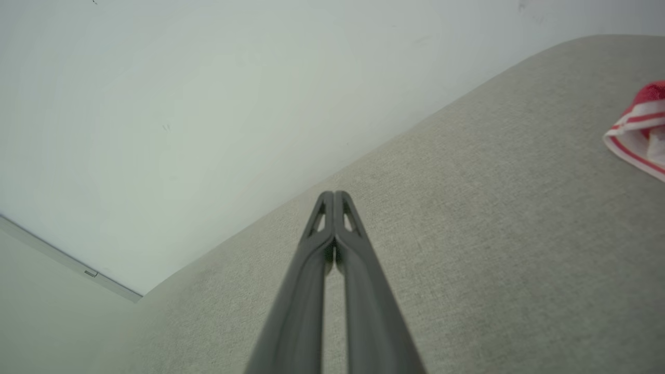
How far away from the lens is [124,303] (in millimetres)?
890

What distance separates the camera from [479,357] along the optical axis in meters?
0.145

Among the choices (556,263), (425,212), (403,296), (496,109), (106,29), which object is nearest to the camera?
(556,263)

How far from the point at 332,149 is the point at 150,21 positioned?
44.2cm

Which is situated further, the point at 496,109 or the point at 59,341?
the point at 59,341

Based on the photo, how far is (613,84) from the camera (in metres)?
0.224

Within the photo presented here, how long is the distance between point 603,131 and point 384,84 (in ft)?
1.302

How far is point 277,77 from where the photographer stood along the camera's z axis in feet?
1.740

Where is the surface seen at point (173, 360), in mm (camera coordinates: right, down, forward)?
(-202, 228, 317)

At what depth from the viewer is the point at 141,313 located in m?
0.540

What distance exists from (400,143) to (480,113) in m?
0.112

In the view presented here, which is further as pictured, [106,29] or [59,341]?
[59,341]

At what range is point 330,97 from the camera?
1.812ft

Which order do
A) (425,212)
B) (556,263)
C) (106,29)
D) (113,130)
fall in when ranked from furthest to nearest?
(113,130) → (106,29) → (425,212) → (556,263)

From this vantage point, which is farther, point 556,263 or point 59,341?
point 59,341

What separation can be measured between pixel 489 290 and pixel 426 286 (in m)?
0.042

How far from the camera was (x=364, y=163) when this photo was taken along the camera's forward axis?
1.351ft

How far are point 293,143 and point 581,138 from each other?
0.504m

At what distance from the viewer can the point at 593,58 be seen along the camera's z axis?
0.884 feet

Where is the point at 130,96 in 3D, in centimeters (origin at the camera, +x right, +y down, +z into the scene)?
(-44.3, -19.3, 55.1)

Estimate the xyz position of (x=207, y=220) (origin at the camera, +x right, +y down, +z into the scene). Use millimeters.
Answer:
(-359, 106, 735)

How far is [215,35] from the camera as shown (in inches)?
19.29

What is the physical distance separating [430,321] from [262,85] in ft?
1.708
